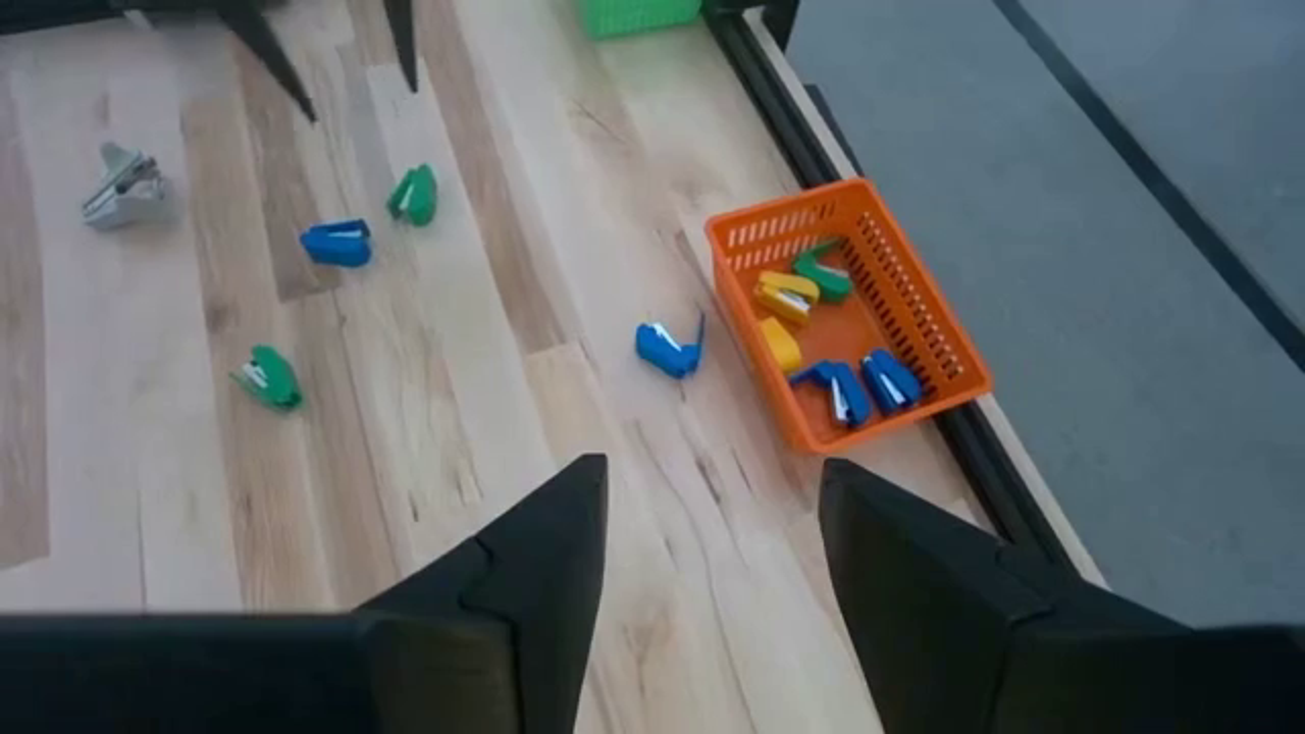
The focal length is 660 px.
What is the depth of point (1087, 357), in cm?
143.1
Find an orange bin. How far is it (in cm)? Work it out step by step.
Position in the image: (894, 315)
Opposite edges: (788, 197), (895, 424)
Size in the image = √((895 − 788)² + (424 − 197)²) = 251 px
Real size ≈ 15.2 cm
Distance from the camera = focal length × real size ÷ size in the image = 660 × 15.2 ÷ 251 = 40.0 cm
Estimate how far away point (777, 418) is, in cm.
40.2
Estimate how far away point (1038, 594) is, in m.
0.063
